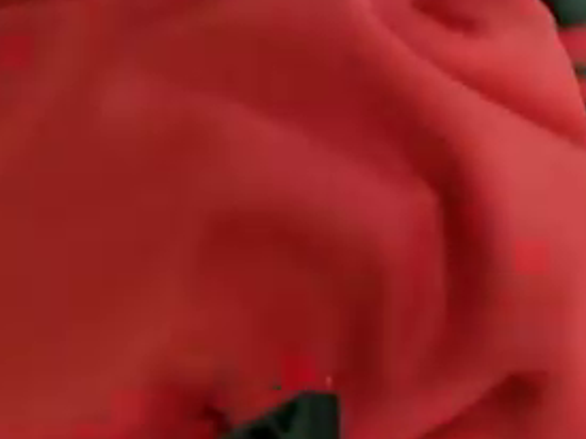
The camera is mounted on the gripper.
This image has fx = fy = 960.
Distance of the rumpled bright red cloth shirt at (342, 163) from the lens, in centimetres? About 16.1 cm.
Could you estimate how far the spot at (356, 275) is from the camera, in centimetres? I'd estimate 15.5 cm.
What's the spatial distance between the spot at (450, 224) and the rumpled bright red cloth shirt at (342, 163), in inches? About 0.8 in.
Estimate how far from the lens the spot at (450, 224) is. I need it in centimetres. 15.3 cm or so.
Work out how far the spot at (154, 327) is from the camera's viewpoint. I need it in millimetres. It's 166 mm away.
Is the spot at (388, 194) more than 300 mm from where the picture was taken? No
